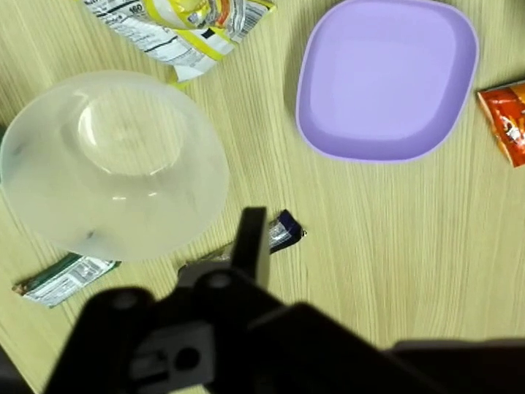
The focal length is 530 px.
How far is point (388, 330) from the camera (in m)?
0.807
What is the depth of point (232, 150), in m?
0.595
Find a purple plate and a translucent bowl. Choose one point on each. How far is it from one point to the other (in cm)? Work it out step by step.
Purple plate: at (393, 49), depth ≈ 56.0 cm
Translucent bowl: at (113, 166), depth ≈ 58.1 cm
Gap in the image plane ≈ 32.5 cm
Depth gap = 58.1 − 56.0 = 2.1 cm
Total distance = √(gap in the image plane² + depth gap²) = √(32.5² + 2.1²) = 32.6 cm
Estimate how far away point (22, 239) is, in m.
0.612
